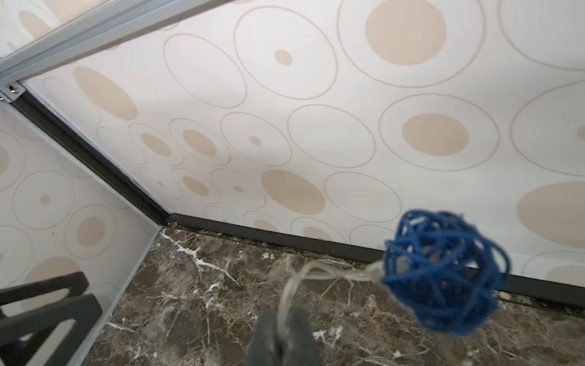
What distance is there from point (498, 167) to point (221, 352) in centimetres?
44.5

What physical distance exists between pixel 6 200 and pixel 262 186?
1.522 ft

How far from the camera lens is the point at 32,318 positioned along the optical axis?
0.203 m

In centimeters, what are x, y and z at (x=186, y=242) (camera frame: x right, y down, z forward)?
(-21.8, 10.9, 71.7)

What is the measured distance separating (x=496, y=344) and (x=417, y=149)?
0.718 ft

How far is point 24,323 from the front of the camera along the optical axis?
19.9cm

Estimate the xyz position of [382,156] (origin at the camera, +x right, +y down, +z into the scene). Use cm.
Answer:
(9.9, -2.9, 37.9)

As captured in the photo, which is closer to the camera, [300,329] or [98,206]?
[300,329]

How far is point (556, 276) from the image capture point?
41.6 cm

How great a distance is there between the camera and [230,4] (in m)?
0.282

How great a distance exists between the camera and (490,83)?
25.7cm

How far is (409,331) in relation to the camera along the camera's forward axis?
1.463 feet

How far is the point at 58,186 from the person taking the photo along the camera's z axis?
666 millimetres

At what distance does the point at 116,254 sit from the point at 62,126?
0.287m

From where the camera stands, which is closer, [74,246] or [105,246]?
[74,246]

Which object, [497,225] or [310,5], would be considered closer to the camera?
[310,5]

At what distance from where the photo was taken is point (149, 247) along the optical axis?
0.831 meters

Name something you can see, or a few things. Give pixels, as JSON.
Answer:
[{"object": "string lights", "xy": [444, 271]}]
